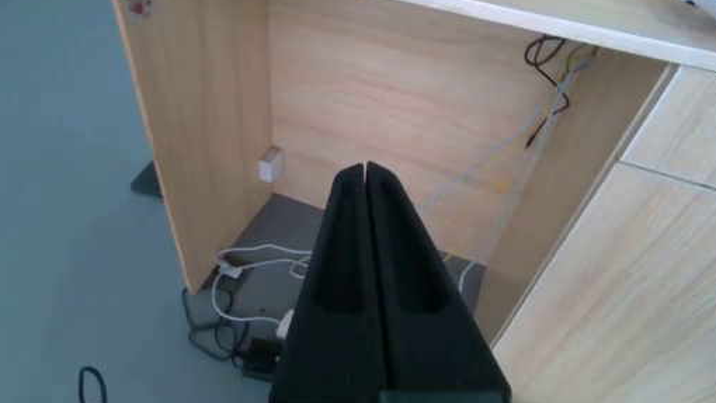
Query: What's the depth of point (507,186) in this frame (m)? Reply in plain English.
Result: Close to 1.25m.
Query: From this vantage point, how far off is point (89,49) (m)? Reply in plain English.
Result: 2.07m from the camera.
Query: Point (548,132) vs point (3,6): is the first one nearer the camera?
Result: Yes.
